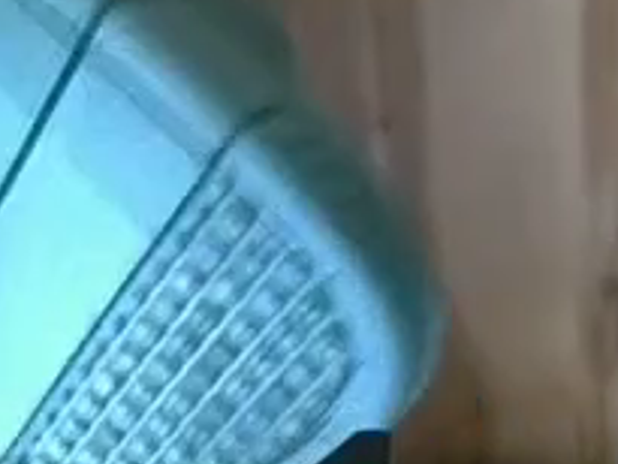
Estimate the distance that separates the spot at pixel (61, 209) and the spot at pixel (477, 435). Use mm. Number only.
118
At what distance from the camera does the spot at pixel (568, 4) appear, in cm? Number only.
18.8
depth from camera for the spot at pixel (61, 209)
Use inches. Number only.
6.1
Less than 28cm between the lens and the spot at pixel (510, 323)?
yes
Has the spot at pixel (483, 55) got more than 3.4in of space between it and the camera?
yes
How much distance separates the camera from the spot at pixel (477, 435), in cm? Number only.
22.8
